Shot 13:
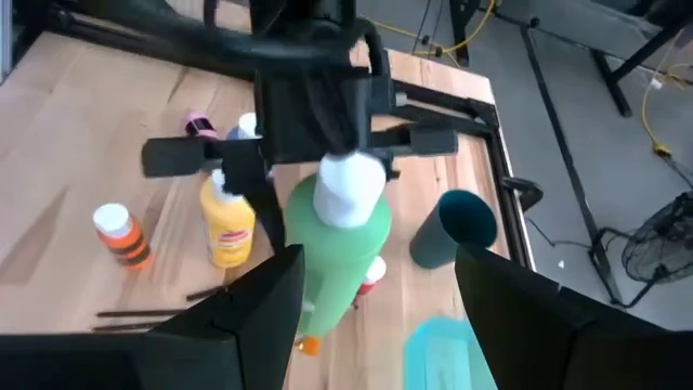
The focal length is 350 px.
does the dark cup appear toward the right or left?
right

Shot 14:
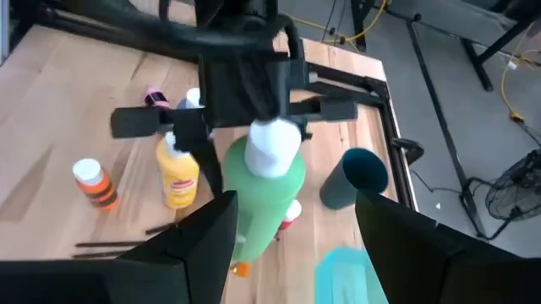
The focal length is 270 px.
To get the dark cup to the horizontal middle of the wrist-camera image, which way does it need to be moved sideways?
left

